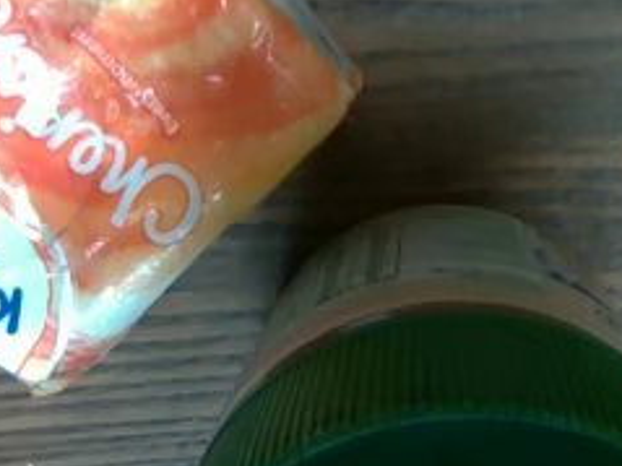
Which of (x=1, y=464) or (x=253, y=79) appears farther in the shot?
(x=1, y=464)

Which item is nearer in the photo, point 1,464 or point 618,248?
point 618,248

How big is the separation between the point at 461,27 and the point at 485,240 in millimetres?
40

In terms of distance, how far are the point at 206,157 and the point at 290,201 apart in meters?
0.030

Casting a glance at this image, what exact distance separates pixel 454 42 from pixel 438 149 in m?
0.019

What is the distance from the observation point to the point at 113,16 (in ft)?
0.411

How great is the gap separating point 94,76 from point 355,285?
0.048 meters

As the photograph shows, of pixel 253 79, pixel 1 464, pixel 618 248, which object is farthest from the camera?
pixel 1 464

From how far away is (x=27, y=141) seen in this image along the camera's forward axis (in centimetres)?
13.1

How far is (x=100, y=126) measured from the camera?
129mm

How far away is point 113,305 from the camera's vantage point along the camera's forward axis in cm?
13.6

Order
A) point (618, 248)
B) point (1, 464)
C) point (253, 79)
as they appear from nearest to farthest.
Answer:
point (253, 79) → point (618, 248) → point (1, 464)

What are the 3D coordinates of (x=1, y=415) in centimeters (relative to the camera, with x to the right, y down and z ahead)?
(-5.9, 3.6, 17.2)

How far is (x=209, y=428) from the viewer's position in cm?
16.8

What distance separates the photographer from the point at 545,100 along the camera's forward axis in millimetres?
145

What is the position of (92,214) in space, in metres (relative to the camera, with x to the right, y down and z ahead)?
(-0.032, -0.002, 0.132)

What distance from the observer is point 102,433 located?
0.561ft

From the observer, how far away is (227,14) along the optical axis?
123 millimetres

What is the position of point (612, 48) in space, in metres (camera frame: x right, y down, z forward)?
(0.052, -0.032, 0.142)

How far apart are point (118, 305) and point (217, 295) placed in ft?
0.091

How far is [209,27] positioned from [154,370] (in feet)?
0.235

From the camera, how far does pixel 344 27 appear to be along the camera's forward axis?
5.78 inches
